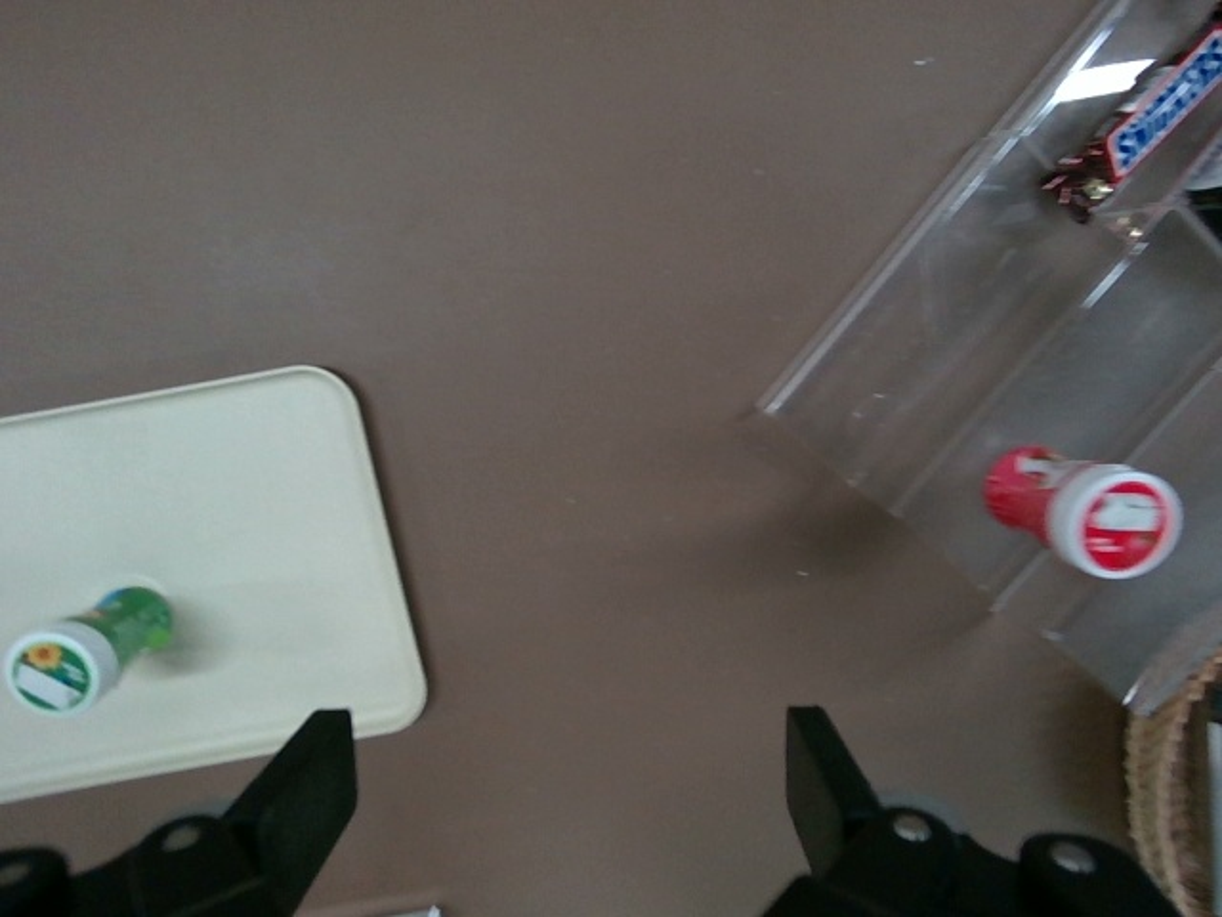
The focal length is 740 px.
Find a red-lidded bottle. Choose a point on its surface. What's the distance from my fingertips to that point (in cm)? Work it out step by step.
Where the fingertips would meet: at (573, 712), depth ≈ 15.5 cm
Red-lidded bottle: at (1079, 516), depth ≈ 34.9 cm
Forward = object depth - fingertip depth = 34.9 - 15.5 = 19.4 cm
Right of the fingertips ≈ 23.0 cm
Down from the fingertips ≈ -2.6 cm
Distance = √(forward² + right² + down²) = √(19.4² + 23.0² + (-2.6)²) = 30.2 cm
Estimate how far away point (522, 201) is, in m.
0.476
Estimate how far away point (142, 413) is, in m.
0.488
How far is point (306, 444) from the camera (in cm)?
49.6
